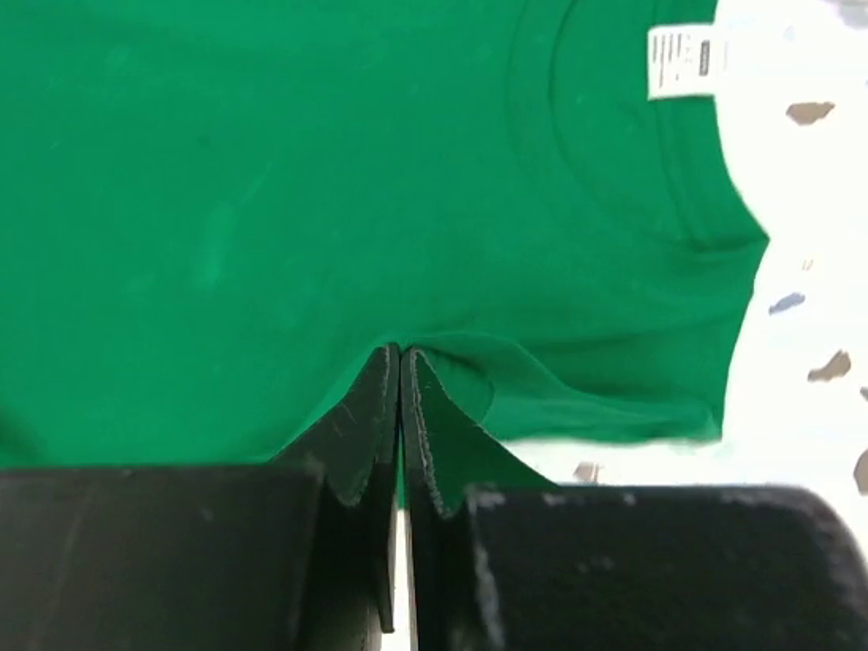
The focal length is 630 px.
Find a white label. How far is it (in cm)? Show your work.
Position in the image: (686, 56)
Opposite edges: (648, 61), (726, 61)
Size in pixels = 726 − 648 = 78 px
Physical size ≈ 3.4 cm
Depth = focal length × physical size / size in pixels = 630 × 3.4 / 78 = 27.5 cm
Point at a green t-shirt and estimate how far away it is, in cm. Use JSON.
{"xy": [219, 148], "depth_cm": 31.6}
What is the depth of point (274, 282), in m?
0.310
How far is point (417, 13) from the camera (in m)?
0.299
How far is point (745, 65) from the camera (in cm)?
27.4
